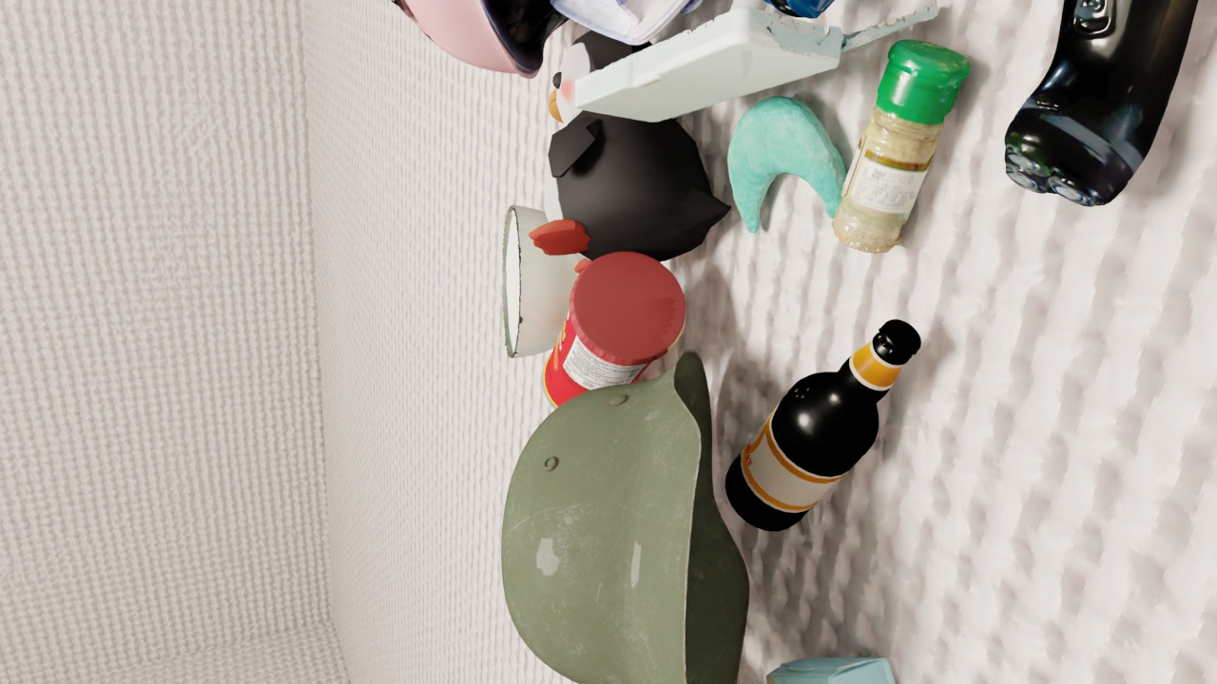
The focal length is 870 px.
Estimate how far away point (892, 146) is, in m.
0.45
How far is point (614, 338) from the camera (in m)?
0.69
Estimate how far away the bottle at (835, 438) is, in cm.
53.7
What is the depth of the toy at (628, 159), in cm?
67.0
